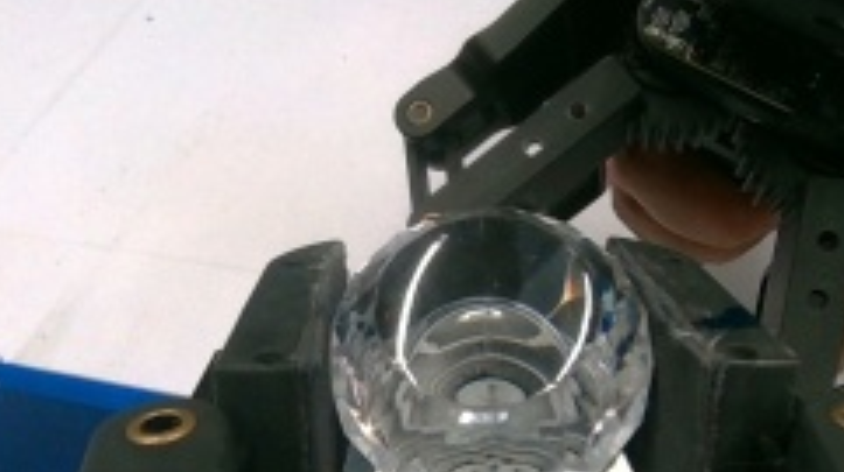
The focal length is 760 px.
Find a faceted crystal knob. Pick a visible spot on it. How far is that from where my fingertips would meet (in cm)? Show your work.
Where the fingertips would meet: at (468, 320), depth ~ 10.8 cm
Faceted crystal knob: at (488, 330), depth ~ 8.5 cm
Ahead = object depth - fingertip depth = 8.5 - 10.8 = -2.3 cm
Right of the fingertips ~ 0.1 cm
Down from the fingertips ~ 0.2 cm
Total distance = sqrt(ahead**2 + right**2 + down**2) = sqrt((-2.3)**2 + 0.1**2 + 0.2**2) = 2.3 cm
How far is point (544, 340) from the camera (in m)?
0.09
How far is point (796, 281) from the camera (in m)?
0.13
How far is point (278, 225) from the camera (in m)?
0.29
